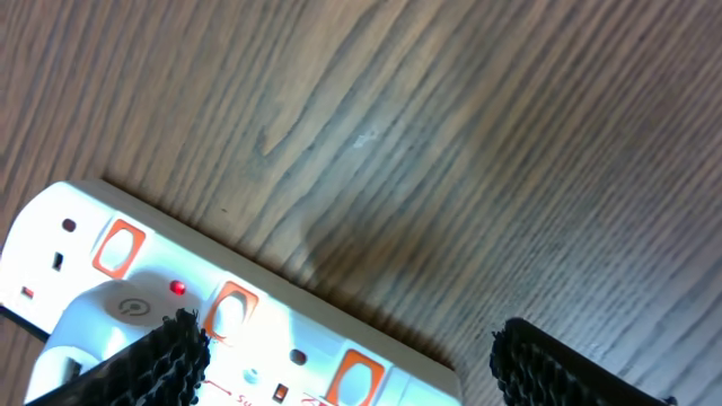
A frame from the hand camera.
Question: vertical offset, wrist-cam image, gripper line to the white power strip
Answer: 37mm down

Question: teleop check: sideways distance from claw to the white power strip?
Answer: 21mm to the left

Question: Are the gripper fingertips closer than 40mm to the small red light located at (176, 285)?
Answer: no

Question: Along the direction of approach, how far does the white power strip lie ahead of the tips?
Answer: 27mm

